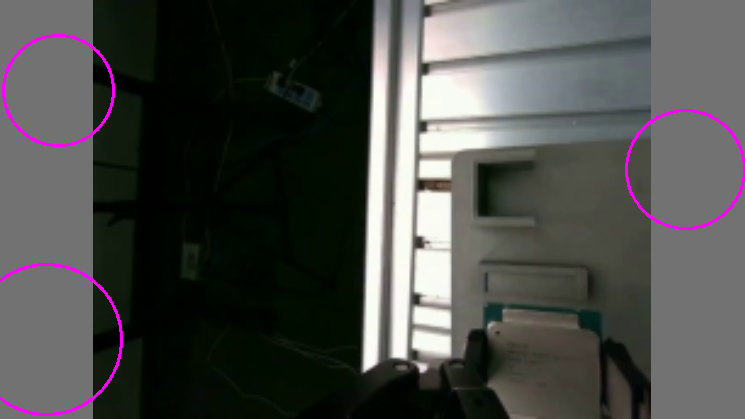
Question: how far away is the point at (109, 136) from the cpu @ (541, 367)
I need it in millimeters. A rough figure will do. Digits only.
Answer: 1465

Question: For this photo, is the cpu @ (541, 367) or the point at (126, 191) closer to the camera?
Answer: cpu @ (541, 367)

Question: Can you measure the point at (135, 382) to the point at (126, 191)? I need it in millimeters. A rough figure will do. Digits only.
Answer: 738

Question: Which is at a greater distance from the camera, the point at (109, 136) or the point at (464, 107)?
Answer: point at (109, 136)

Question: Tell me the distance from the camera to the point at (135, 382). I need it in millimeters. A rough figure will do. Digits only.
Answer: 1326

